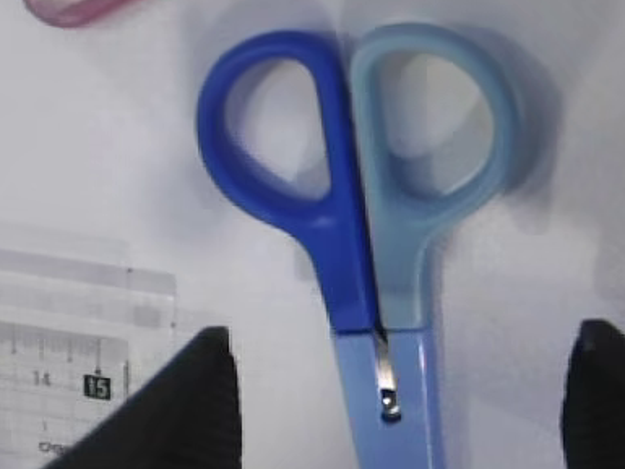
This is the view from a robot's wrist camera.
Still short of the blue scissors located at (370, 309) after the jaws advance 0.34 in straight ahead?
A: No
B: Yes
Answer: B
